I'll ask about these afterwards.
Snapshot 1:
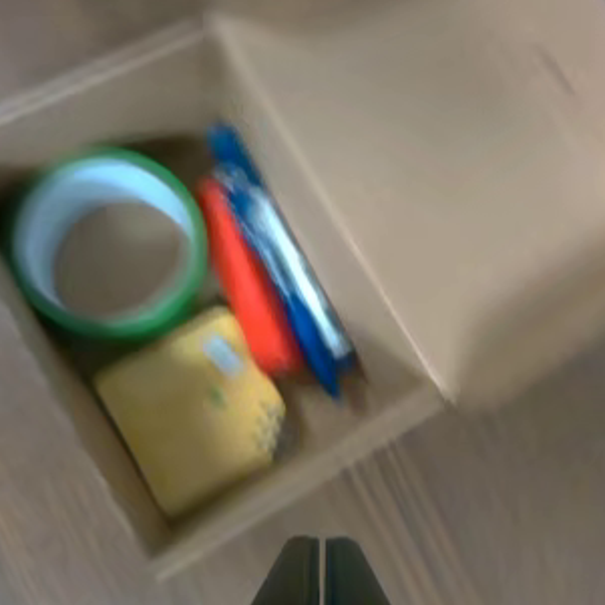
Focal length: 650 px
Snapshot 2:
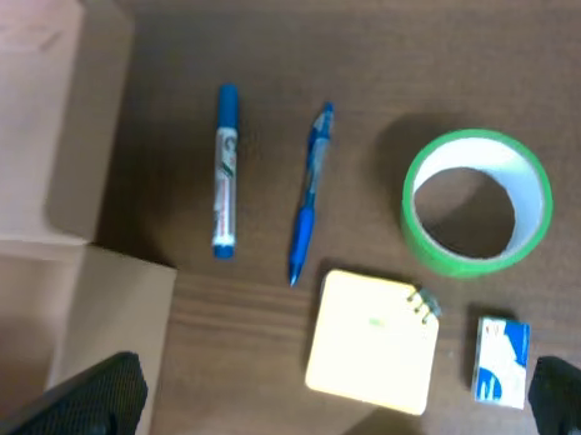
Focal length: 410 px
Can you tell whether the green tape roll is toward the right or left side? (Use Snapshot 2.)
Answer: Right
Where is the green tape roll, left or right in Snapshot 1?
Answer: Left
